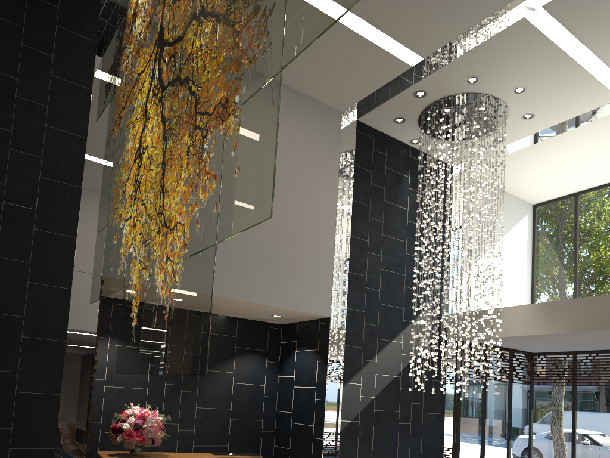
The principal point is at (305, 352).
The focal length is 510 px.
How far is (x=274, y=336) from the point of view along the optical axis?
845 cm

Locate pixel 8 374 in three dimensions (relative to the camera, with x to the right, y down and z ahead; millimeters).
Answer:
(-2940, 220, 5086)

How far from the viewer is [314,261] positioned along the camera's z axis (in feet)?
24.2

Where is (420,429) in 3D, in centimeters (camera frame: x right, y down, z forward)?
(191, 127, 852)

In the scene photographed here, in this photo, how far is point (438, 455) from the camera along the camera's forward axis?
8.77 metres

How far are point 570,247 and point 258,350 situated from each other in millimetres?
6558

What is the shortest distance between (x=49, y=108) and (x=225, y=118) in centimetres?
419

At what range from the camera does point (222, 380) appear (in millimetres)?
7872

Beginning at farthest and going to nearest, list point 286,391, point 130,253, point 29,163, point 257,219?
1. point 286,391
2. point 29,163
3. point 130,253
4. point 257,219

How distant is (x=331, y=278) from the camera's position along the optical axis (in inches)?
297

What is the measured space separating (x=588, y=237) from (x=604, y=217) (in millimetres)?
434

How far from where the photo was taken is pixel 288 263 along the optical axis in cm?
710

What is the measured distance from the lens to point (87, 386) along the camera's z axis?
5.51 meters

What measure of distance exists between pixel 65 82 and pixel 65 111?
31 cm

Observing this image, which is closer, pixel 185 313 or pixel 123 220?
pixel 185 313

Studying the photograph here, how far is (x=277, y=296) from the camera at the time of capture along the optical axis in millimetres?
6979

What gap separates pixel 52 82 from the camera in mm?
5433

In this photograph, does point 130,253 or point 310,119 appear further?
point 310,119

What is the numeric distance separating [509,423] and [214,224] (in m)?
9.02

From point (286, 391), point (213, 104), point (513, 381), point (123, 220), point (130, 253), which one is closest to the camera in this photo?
point (213, 104)

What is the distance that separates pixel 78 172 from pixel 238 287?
2220 millimetres

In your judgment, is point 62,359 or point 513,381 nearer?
point 62,359

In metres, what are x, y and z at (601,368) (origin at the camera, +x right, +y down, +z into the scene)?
(5.38, 0.28, 9.30)
